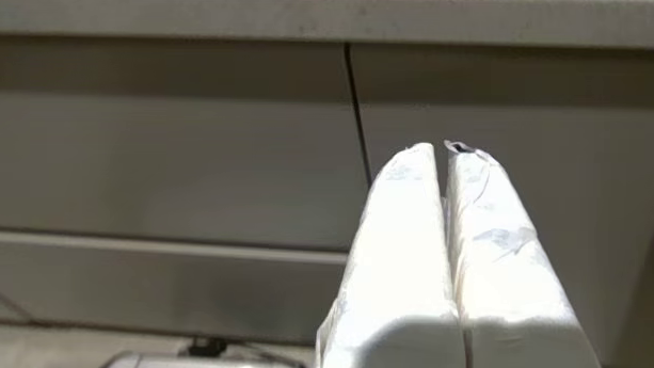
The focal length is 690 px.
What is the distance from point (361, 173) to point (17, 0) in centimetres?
28.0

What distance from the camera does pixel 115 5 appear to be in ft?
1.375

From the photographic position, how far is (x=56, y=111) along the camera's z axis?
562mm

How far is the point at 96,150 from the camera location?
1.999 feet

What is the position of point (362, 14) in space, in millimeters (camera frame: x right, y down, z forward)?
(21, -96, 393)

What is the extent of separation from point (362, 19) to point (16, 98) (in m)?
0.301

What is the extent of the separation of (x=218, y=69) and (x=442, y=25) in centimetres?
16.8

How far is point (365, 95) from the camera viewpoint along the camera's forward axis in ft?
1.563

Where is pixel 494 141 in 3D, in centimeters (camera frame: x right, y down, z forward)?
(12.4, -3.2, 50.1)

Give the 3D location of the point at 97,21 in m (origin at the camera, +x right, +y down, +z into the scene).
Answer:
(-0.139, -0.099, 0.431)

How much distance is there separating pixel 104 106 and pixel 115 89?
27 mm

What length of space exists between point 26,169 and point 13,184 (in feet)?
0.135

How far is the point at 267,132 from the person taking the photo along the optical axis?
1.787 feet

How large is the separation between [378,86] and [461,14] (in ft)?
0.331

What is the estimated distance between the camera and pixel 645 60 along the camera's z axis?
39.5 cm

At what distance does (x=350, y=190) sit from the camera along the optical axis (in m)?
0.606

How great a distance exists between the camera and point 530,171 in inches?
20.84

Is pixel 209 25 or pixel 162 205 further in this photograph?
pixel 162 205

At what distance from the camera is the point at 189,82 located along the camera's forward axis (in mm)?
500

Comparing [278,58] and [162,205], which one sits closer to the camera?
[278,58]
